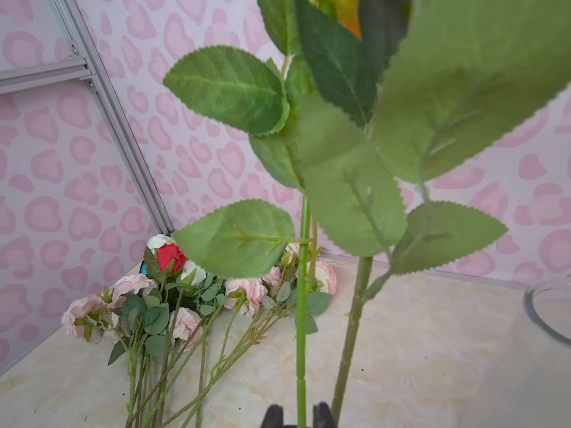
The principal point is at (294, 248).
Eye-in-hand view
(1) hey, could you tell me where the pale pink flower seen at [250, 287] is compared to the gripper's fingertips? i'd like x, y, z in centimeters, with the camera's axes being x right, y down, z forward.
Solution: -7.4, 0.1, 39.7
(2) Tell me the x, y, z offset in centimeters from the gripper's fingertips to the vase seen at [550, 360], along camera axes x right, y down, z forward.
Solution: 17.6, 1.7, 10.4
